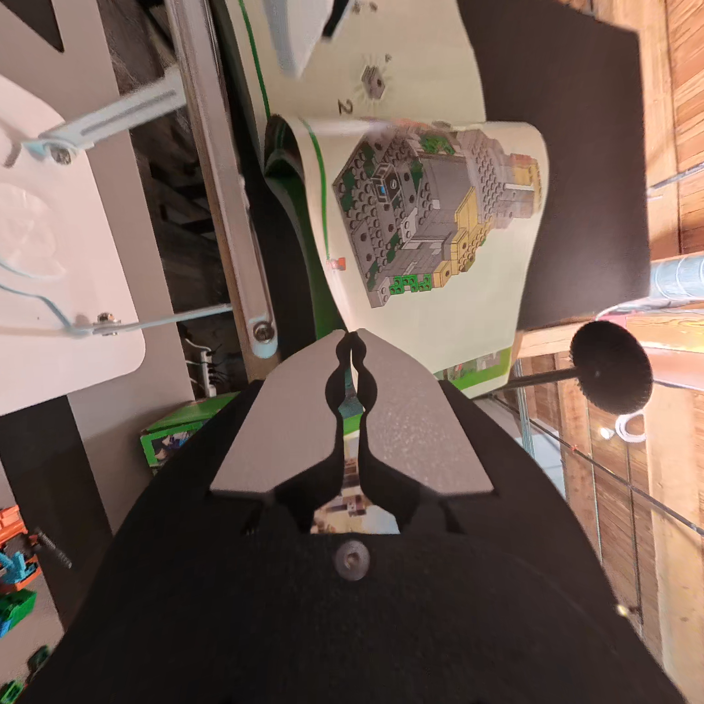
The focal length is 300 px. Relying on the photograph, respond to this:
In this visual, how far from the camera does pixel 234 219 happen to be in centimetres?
15.4

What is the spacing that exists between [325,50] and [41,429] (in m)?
0.29

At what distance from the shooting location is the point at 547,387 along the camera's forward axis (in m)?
4.28

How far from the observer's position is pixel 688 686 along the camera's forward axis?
2.71m

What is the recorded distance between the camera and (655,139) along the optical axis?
222.5cm

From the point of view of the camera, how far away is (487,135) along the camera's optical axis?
17.4cm

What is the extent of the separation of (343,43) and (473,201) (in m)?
0.12

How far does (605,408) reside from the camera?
4.220 ft

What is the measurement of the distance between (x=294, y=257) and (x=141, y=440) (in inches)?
8.84

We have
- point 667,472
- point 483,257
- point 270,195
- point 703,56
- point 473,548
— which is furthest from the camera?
point 667,472

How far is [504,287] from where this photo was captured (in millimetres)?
198

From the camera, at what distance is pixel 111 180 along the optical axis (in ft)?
0.96

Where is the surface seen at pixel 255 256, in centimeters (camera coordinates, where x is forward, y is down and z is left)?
(15.6, -5.0, 5.1)

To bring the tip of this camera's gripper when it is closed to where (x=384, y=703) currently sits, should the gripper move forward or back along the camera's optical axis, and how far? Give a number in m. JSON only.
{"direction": "back", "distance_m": 0.108}

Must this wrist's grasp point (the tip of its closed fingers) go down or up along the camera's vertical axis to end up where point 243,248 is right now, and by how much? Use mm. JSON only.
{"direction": "up", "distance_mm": 46}

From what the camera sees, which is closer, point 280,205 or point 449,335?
point 280,205

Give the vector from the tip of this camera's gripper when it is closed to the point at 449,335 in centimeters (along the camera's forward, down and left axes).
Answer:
(4.4, -0.2, -6.2)

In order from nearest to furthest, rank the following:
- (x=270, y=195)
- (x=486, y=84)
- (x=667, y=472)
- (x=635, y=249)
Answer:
(x=270, y=195), (x=486, y=84), (x=635, y=249), (x=667, y=472)

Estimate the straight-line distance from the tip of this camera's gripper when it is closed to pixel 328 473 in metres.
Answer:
0.08

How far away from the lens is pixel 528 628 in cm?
4.2

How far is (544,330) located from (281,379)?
9.371 feet

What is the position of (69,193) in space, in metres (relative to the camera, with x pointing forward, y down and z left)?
(0.239, -0.128, 0.229)

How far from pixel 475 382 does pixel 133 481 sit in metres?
0.30

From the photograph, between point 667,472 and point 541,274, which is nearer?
point 541,274

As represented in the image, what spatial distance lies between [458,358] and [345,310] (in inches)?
3.98

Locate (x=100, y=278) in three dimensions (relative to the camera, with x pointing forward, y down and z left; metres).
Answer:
(0.256, -0.064, 0.218)

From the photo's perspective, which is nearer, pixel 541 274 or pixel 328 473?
pixel 328 473
